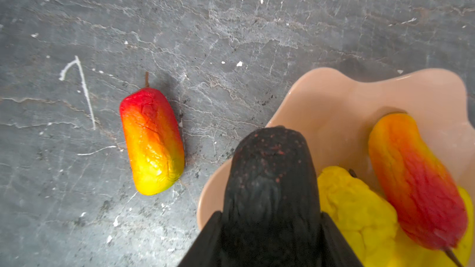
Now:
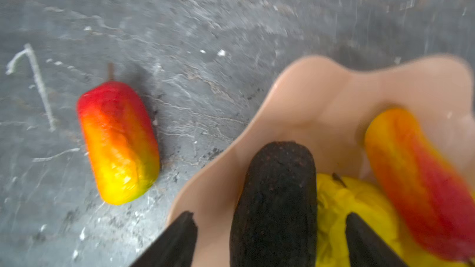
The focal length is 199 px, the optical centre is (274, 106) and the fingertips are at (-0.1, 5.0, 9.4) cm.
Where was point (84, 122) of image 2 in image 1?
[125, 122]
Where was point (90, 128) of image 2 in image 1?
[130, 127]
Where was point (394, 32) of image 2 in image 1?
[397, 45]
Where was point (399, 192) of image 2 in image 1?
[389, 187]
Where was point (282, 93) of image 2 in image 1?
[294, 100]
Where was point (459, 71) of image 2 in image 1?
[454, 80]
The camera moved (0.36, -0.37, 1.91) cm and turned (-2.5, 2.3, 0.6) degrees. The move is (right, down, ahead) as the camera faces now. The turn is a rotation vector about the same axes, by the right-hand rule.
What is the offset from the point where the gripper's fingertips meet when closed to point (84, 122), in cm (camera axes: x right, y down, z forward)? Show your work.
Match in image 1: (125, 122)
Lens distortion: small
Without the rotation = (125, 122) rotated by (2.5, -2.3, -0.6) degrees = (113, 115)
Shift in x = 113 - 84 = 29 px
Pixels from centre = 113 - 274 = -161 px
Depth = (focal length * move right - pixels from centre * move ahead) / shift = (199 * 0.36 - (-161) * 1.91) / 29 = (71.64 - (-307.51)) / 29 = 379.15 / 29 = 13.1 cm
Right of the camera ≈ -12.5 cm
Down from the camera ≈ 0.9 cm
From the fingertips = (right, down, depth) - fingertips = (-12.5, 0.9, 13.1) - (-0.1, 5.0, 9.4) = (-12.4, -4.1, 3.7) cm
Between the fingers? no
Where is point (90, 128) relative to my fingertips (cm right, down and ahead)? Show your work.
Match in image 1: (130, 127)
Lens distortion: small
Without the rotation = (130, 127) rotated by (2.5, -2.3, -0.6) degrees = (118, 120)
Shift in x = 118 - 90 = 28 px
Pixels from centre = 118 - 274 = -156 px
Depth = (focal length * move right - pixels from centre * move ahead) / shift = (199 * 0.36 - (-156) * 1.91) / 28 = (71.64 - (-297.96)) / 28 = 369.6 / 28 = 13.2 cm
Right of the camera = (x - centre x) * depth / focal length = (90 - 274) * 13.2 / 199 = -12.2 cm
Down from the camera = (y - centre y) * depth / focal length = (128 - 106) * 13.2 / 199 = 1.5 cm
From the fingertips = (right, down, depth) - fingertips = (-12.2, 1.5, 13.2) - (-0.1, 5.0, 9.4) = (-12.1, -3.5, 3.8) cm
Between the fingers? no
